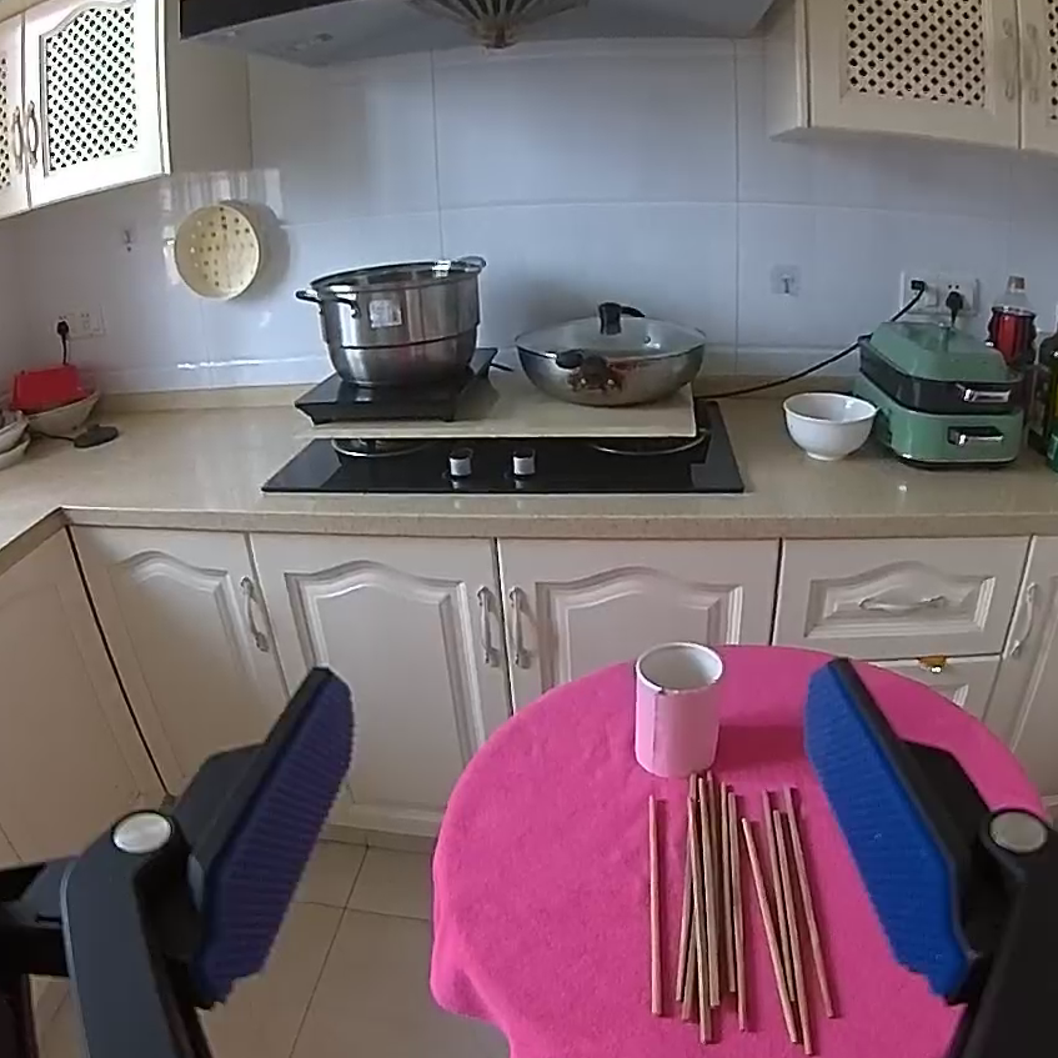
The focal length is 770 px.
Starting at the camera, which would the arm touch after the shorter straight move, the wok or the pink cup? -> the pink cup
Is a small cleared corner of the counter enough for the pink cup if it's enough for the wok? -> yes
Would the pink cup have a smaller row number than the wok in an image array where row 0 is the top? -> no
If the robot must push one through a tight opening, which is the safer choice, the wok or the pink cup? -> the pink cup
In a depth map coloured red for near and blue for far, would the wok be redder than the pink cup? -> no
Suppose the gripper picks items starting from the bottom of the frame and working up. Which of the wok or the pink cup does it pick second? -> the wok
